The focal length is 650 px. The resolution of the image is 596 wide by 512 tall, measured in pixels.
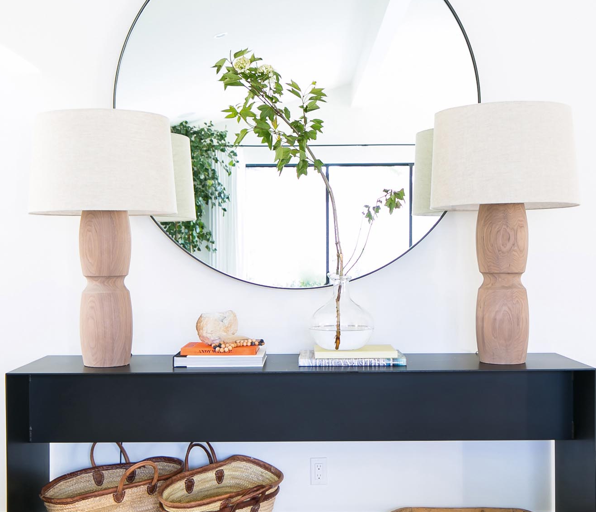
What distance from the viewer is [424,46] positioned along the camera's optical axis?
7.51ft

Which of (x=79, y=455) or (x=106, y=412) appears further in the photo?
(x=79, y=455)

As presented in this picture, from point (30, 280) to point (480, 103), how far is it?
65.9 inches

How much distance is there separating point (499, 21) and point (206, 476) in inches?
75.7

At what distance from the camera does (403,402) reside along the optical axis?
2000 millimetres

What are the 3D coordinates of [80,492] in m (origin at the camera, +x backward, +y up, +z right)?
(-2.29, -0.83, -0.76)

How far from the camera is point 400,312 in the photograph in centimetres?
235

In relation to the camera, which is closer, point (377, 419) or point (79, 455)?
point (377, 419)

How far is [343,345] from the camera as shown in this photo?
214cm

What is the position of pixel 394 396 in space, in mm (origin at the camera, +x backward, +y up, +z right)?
(-2001, -432, 298)

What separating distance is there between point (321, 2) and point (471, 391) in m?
1.42

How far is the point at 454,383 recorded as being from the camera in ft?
6.53

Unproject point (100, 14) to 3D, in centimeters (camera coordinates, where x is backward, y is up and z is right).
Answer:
(-235, 88, -72)

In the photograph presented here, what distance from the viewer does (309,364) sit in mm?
2074

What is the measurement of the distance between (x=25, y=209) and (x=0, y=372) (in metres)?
0.60

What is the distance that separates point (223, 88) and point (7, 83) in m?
0.80

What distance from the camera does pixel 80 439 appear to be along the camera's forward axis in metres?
2.03

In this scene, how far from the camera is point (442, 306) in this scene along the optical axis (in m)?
2.35

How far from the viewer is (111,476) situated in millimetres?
2335

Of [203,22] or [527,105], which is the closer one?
[527,105]

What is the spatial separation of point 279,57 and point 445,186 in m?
0.79
